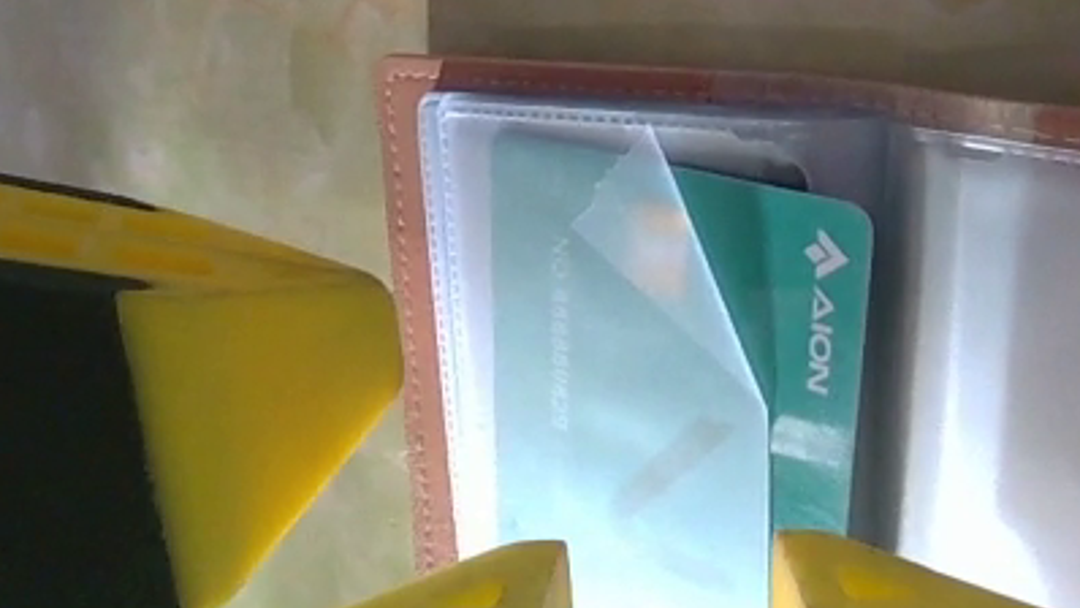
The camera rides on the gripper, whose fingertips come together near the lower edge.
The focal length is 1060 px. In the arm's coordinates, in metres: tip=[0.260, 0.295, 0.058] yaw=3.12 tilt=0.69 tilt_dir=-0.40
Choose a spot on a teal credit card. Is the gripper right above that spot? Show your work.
Teal credit card: at (677, 308)
Where the gripper would land: (839, 454)
Offset right in the picture ≈ -0.020 m
Offset up in the picture ≈ 0.014 m
Picture right, in the arm's axes = (cos(yaw), sin(yaw)) = (cos(3.12), sin(3.12)) = (-1.000, 0.022)
Picture up, in the arm's axes = (-sin(yaw), cos(yaw)) = (-0.022, -1.000)
Move = offset right × picture right + offset up × picture up = -0.020 × (-1.000, 0.022) + 0.014 × (-0.022, -1.000) = (0.020, -0.014) m
Target = tip + move = (0.260, 0.295) + (0.020, -0.014) = (0.280, 0.281) m
Distance to move = √(0.020² + (-0.014)²) = 0.024 m
Lined up (within 0.02 m)? 0.024 ≥ 0.02, so no
